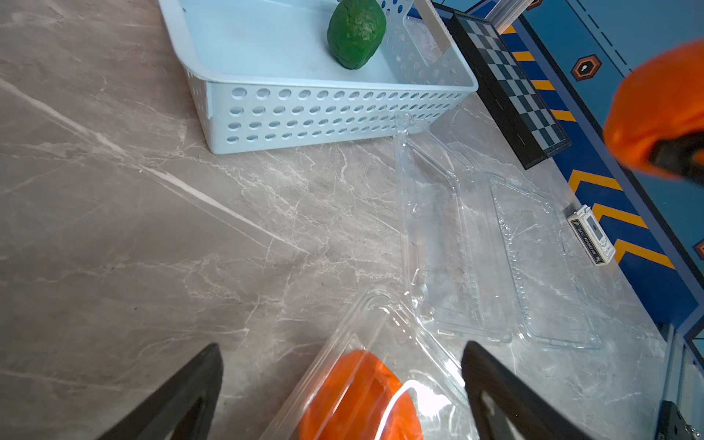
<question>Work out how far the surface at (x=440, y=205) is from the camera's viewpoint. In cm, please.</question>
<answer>I'd estimate 30.6 centimetres.</answer>
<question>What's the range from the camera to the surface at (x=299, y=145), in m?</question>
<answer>0.234 metres, roughly.</answer>
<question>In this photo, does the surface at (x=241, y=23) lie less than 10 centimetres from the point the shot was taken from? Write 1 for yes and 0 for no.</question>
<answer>0</answer>
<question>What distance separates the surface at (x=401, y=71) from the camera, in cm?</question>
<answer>Approximately 35.9 centimetres.</answer>
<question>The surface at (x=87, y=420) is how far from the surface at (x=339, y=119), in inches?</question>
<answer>About 9.4 inches, straight-line.</answer>
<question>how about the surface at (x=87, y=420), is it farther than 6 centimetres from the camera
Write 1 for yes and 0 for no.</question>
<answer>1</answer>
